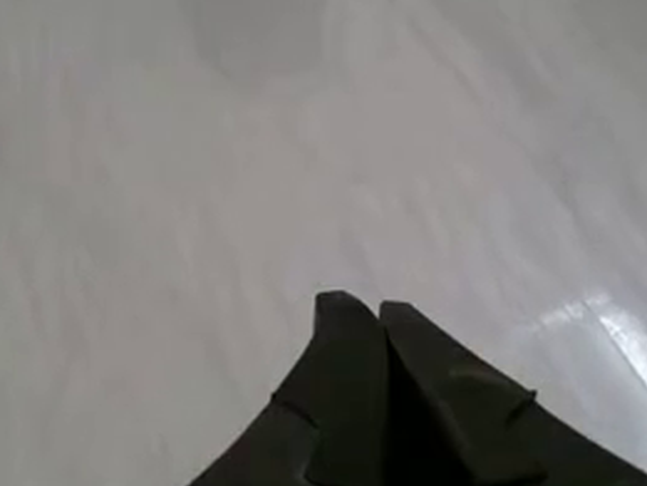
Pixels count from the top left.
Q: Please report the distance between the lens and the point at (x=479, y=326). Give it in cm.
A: The camera sees the point at (x=479, y=326) at a depth of 25.2 cm.
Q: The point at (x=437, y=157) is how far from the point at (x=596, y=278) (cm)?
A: Measured point to point, the point at (x=596, y=278) and the point at (x=437, y=157) are 6.7 cm apart.
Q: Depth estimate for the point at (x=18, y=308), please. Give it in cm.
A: Seen from the camera, the point at (x=18, y=308) lies at a depth of 28.8 cm.
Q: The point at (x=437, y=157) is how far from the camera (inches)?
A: From the viewpoint of this photo, the point at (x=437, y=157) is 10.9 in away.
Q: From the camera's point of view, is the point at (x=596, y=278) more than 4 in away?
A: yes
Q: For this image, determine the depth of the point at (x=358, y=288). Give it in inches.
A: The distance between the lens and the point at (x=358, y=288) is 10.4 in.
